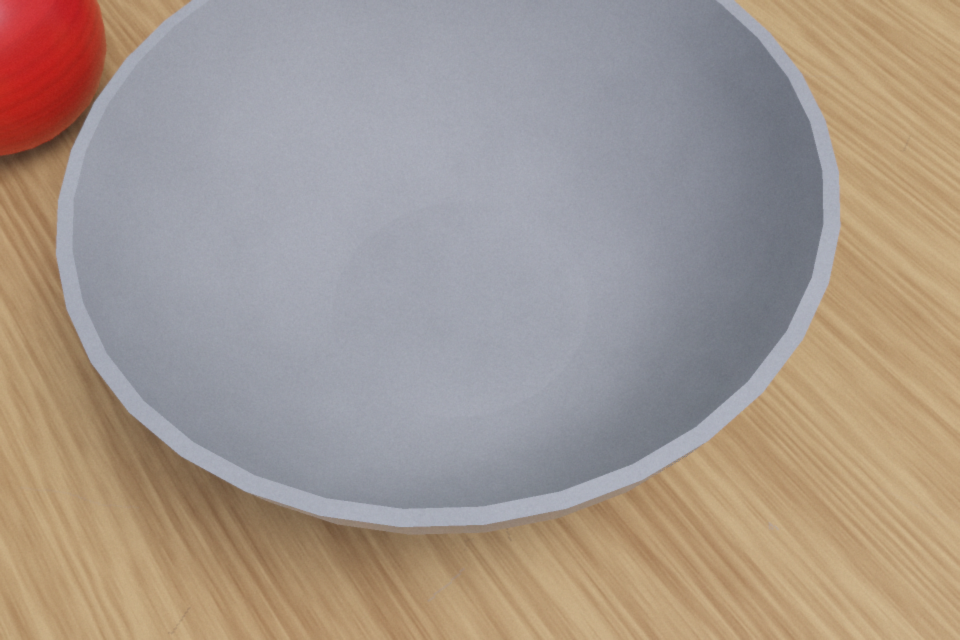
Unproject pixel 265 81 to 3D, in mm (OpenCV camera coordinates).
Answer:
(-51, -56, 245)

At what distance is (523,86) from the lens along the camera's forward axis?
0.844 feet

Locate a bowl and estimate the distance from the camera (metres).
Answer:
(447, 246), 0.252 metres

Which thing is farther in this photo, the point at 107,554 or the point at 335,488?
the point at 107,554

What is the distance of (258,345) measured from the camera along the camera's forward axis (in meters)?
0.230

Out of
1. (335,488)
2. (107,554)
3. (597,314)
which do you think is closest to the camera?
(335,488)

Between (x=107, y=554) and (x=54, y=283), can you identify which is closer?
(x=107, y=554)

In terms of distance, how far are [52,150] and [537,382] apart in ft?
0.489

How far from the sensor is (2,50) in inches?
9.44

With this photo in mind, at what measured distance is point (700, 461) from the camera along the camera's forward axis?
0.733 ft

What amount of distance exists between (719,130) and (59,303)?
6.35 inches

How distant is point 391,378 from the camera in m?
0.233

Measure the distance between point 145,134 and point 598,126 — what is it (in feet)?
0.344

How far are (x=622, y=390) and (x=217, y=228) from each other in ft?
0.323

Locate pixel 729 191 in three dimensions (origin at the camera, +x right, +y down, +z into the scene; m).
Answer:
(0.054, -0.028, 0.226)

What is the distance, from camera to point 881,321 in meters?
0.240

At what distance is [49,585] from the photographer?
0.214m

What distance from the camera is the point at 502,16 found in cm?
25.1
